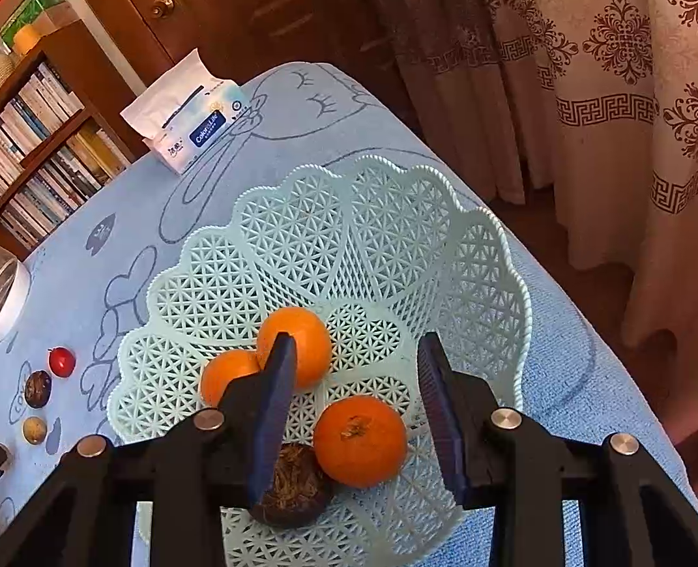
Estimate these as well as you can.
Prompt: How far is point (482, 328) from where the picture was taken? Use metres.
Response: 0.158 metres, roughly.

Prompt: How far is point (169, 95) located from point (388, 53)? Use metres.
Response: Roughly 0.922 metres.

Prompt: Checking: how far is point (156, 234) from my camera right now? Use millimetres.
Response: Roughly 372 millimetres from the viewpoint.

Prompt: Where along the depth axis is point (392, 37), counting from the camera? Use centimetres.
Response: 87.3 centimetres or so.

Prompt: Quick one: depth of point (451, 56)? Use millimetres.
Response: It's roughly 773 millimetres from the lens.

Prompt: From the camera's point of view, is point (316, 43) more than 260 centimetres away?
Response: Nope

